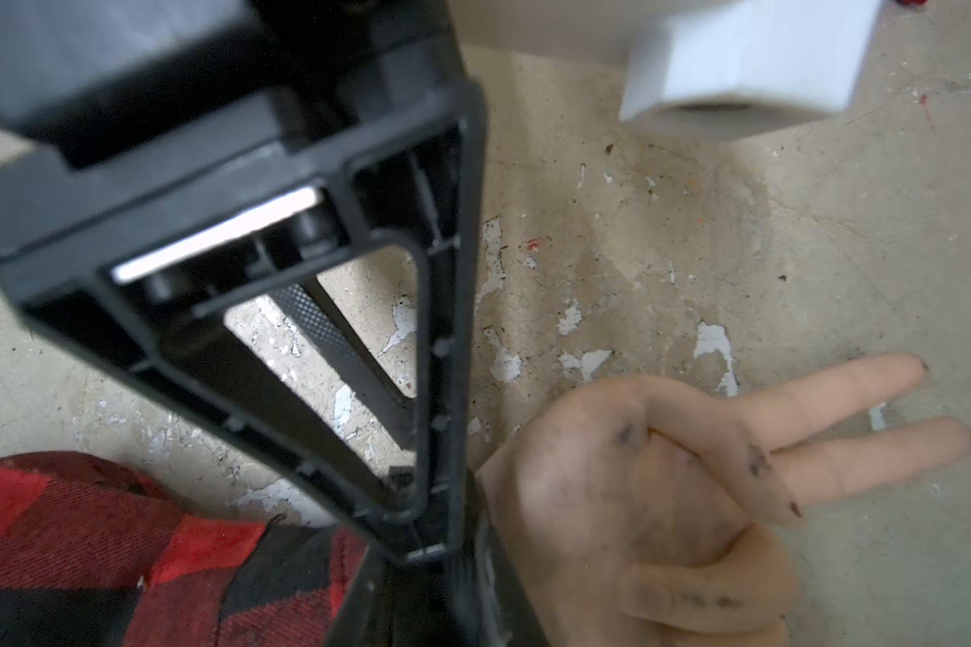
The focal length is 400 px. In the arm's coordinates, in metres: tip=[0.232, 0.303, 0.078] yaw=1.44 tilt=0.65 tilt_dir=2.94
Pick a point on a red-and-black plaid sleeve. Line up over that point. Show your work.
Red-and-black plaid sleeve: at (43, 566)
Where the gripper would land: (432, 550)
Offset right in the picture ≈ -0.099 m
Offset up in the picture ≈ -0.007 m
Picture right, in the arm's axes = (cos(yaw), sin(yaw)) = (cos(1.44), sin(1.44)) = (0.130, 0.991)
Picture up, in the arm's axes = (-sin(yaw), cos(yaw)) = (-0.991, 0.130)
Move = offset right × picture right + offset up × picture up = -0.099 × (0.130, 0.991) + (-0.007) × (-0.991, 0.130) = (-0.006, -0.099) m
Target = tip + move = (0.232, 0.303) + (-0.006, -0.099) = (0.226, 0.204) m
Distance to move = √((-0.006)² + (-0.099)²) = 0.099 m
Lined up to begin with (within 0.02 m)? 0.099 ≥ 0.02, so no
